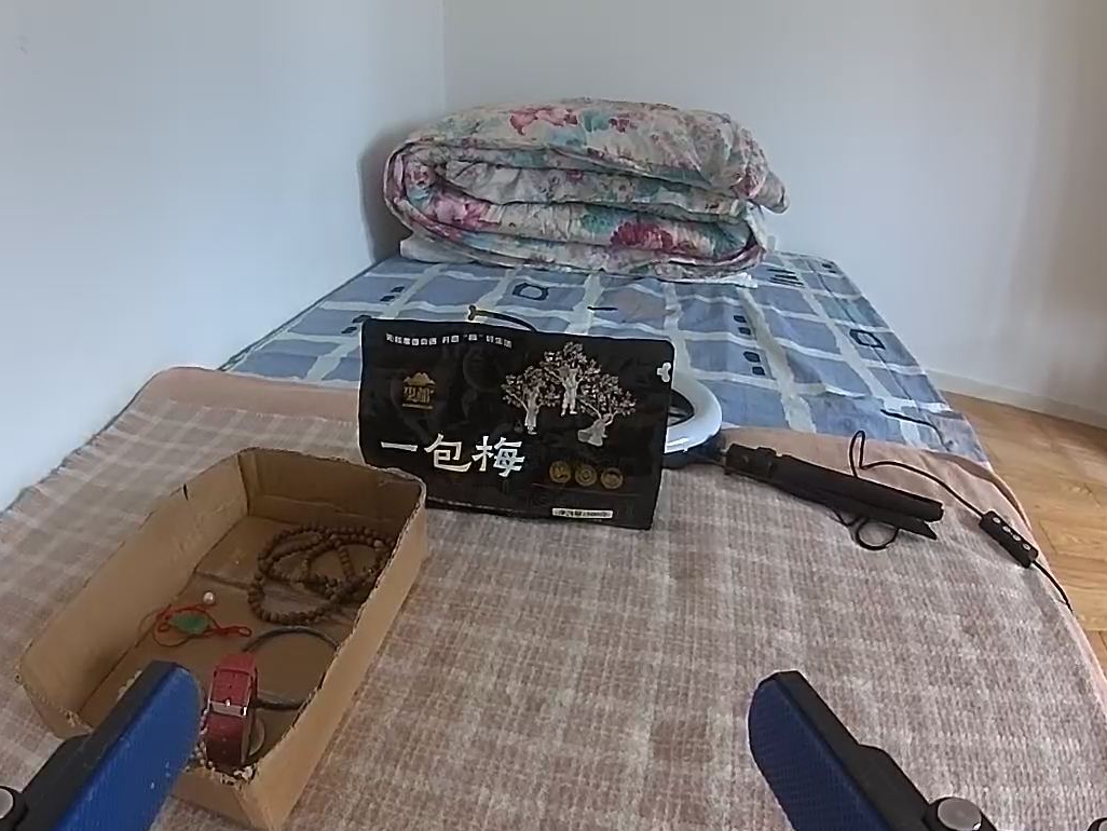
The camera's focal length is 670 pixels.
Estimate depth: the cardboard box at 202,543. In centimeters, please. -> Approximately 47.5 cm.
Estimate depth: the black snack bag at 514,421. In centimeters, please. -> Approximately 50.4 cm.
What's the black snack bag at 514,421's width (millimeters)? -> Somewhere near 145 mm.
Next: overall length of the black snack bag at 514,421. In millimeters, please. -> Estimated 237 mm.
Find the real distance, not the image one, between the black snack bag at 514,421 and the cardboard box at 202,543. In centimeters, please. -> They're about 25.6 cm apart.
